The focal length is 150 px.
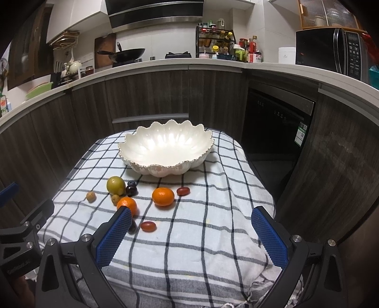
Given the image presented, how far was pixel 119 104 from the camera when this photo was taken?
0.88m

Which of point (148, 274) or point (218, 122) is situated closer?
point (148, 274)

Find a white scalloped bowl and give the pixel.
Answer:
(165, 163)

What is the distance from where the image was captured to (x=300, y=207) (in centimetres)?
42.7

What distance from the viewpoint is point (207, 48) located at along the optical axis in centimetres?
105.0

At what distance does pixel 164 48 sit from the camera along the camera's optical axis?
3.538 feet

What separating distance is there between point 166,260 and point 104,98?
1.07 metres

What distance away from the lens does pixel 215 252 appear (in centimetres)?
20.8

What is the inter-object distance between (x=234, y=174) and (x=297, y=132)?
31.9 centimetres

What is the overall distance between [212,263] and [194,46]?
5.124 ft

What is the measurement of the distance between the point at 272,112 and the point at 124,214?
721 mm

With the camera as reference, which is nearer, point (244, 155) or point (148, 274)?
point (148, 274)

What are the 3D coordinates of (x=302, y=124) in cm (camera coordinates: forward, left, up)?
(39.3, -39.1, 13.4)

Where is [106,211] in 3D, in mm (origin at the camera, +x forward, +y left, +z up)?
(275, 191, -108)

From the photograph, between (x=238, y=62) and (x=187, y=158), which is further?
(x=238, y=62)

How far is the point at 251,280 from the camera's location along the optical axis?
0.505 ft

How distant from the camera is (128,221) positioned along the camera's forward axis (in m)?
0.10

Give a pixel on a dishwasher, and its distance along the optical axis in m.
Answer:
[279, 123], 0.555 m

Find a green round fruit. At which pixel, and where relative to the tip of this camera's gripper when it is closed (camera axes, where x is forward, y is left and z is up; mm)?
(116, 186), offset (167, 172, -15)

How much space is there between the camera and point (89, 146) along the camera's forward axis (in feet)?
3.47
